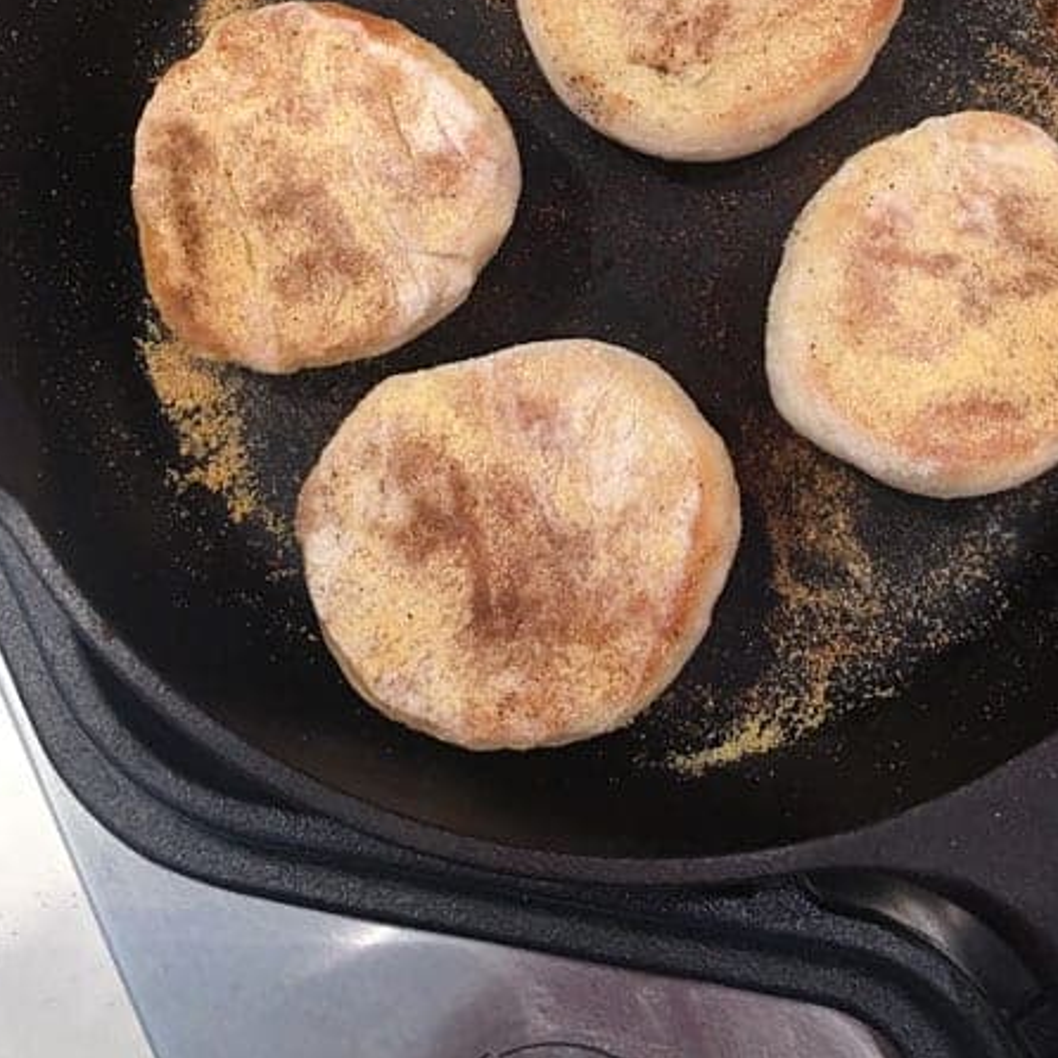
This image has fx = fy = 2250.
Question: Next, the distance between the english muffin near (518, 544) and the point at (1049, 499). [inches] Format: JSON
Answer: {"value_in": 5.0}

Question: Please verify whether the lens is less than 30 inches from the english muffin near (518, 544). Format: JSON
Answer: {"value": true}

Question: Distance of the point at (41, 145) relative to the point at (821, 316) in inches? Format: JSON
Answer: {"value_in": 7.0}

Question: I want to know how far the point at (397, 292) is from the camera. [inches] Format: JSON
Answer: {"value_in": 19.7}

Question: How far into the scene is the point at (1049, 499), counting from the camera in inches? Format: JSON
Answer: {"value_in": 20.3}

Question: Need depth of the point at (821, 316) from the camera. [inches] Format: JSON
Answer: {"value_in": 19.4}

Question: How far does the camera sit from the point at (41, 145) in inches? Format: JSON
Answer: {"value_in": 20.0}

